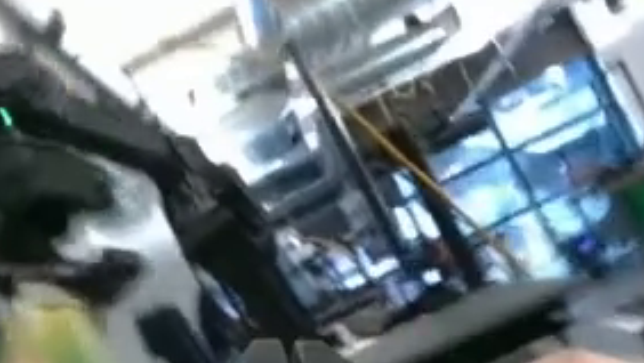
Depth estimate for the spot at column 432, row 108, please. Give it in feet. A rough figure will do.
17 ft
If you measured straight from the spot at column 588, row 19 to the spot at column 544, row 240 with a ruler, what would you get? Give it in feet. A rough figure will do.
5 ft
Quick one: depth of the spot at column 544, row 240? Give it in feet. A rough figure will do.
17 ft
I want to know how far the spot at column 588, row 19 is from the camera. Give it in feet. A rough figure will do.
17 ft
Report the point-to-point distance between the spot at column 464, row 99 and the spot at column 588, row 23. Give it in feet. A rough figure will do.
3 ft
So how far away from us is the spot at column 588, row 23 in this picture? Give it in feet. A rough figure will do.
17 ft
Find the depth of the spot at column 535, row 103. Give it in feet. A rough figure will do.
17 ft
